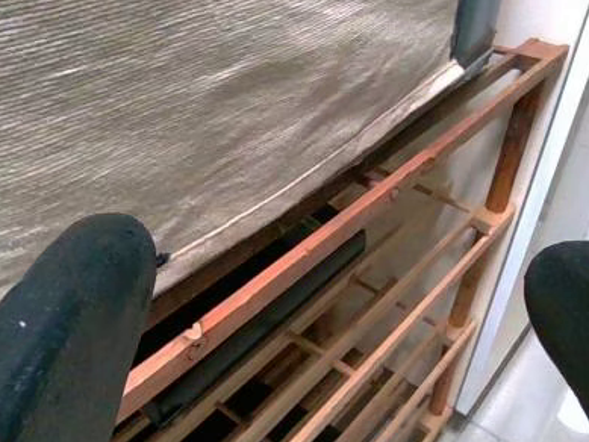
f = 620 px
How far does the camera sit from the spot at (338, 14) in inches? 9.8
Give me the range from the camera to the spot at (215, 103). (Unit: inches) 8.5
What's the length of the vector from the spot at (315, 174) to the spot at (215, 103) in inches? 3.3
